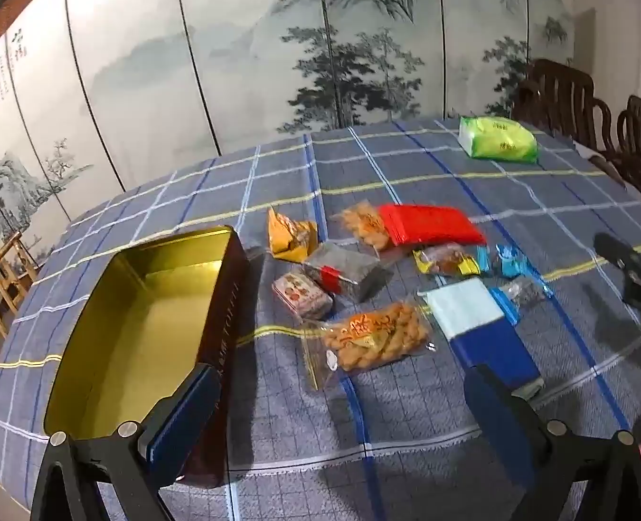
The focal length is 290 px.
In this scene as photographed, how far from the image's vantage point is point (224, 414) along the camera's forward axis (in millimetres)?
191

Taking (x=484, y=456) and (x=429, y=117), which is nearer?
(x=484, y=456)

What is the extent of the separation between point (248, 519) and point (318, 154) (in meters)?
0.562

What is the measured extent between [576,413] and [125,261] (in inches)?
20.03

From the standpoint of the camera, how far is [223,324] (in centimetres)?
22.8

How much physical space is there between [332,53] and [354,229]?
90.5cm

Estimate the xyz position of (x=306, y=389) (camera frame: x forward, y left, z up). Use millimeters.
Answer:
(208, 11, -97)

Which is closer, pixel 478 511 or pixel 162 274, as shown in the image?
pixel 478 511

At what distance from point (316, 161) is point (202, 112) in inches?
30.12

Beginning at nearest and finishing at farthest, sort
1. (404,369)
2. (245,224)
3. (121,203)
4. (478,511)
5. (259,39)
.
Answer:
(478,511) → (404,369) → (245,224) → (121,203) → (259,39)

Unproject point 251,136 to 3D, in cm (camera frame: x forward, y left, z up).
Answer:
(107.7, 27.8, 49.5)

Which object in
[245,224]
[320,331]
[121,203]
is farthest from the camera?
[121,203]

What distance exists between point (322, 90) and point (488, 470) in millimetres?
1158

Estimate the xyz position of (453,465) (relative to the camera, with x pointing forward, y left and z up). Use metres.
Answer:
(0.151, -0.090, -0.141)

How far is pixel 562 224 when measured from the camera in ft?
1.178

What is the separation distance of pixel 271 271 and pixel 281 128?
0.935 m

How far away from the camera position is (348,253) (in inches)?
11.24

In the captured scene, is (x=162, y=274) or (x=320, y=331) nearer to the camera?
(x=320, y=331)

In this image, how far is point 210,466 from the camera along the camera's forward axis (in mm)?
158

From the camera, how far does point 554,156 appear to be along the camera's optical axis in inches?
22.23

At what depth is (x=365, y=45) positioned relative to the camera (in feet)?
2.854

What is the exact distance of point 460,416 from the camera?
17.9 cm

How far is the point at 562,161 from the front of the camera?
542mm
